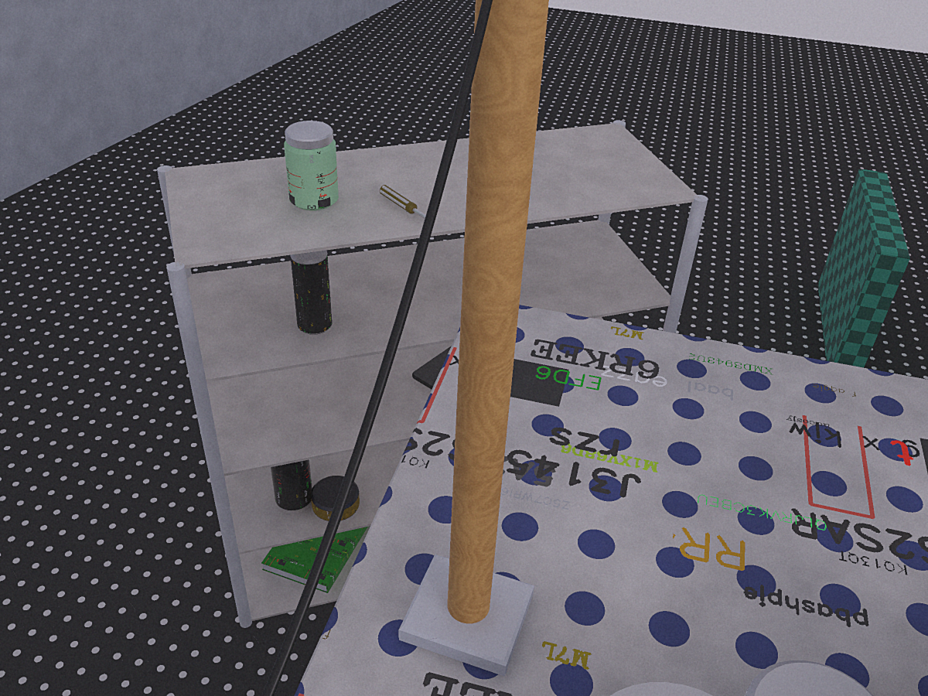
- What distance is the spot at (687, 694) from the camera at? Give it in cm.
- 47.7cm.
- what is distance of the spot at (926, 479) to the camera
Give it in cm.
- 68.0cm.
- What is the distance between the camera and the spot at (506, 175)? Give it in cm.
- 35.2cm.
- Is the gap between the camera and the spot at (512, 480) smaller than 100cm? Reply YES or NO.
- YES.
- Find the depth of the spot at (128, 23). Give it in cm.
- 297.3cm.
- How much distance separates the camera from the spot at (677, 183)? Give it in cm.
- 133.9cm.
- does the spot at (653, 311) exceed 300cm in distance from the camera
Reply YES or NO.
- NO.
